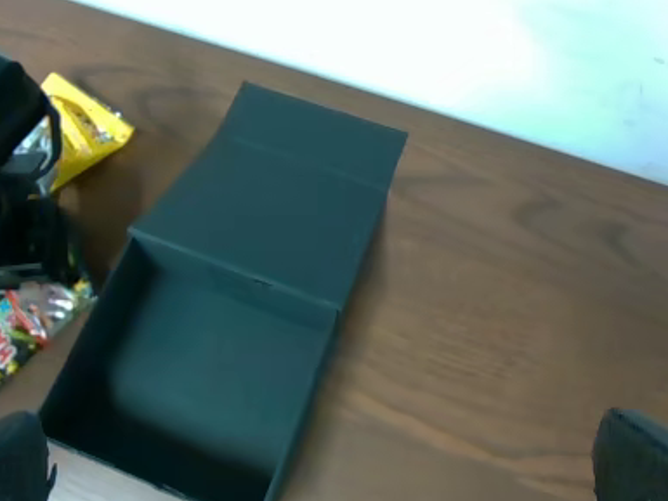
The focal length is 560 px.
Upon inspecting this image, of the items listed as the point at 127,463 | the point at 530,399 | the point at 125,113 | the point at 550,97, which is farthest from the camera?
the point at 125,113

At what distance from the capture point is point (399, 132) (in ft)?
2.103

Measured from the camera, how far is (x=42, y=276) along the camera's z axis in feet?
1.476

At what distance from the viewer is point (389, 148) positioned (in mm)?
630

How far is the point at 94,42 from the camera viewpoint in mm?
672

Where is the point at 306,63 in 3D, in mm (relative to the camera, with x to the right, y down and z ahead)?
(-33, -224, 670)

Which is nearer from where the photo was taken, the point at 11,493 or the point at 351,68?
the point at 11,493

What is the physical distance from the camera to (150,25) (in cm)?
68.5

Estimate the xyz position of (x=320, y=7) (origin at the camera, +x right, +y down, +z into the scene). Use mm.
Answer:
(-15, -258, 595)

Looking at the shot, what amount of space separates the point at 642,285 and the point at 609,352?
8.5 cm

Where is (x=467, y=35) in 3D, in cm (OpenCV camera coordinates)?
(13.3, -21.5, 56.5)

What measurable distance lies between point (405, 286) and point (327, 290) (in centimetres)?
11.7

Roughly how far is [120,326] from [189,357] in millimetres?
72

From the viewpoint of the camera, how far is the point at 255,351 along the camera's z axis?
1.772 ft

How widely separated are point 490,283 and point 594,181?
17.7cm

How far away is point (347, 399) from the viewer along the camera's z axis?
52.8 centimetres

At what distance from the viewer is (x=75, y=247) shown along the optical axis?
0.560 meters

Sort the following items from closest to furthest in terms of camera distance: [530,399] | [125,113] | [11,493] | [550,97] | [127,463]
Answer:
1. [11,493]
2. [127,463]
3. [530,399]
4. [550,97]
5. [125,113]

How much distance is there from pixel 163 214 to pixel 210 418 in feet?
0.635

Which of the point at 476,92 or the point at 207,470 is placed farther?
the point at 476,92

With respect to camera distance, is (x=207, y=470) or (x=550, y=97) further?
(x=550, y=97)

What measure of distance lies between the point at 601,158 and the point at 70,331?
0.599 m

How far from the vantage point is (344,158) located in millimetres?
620
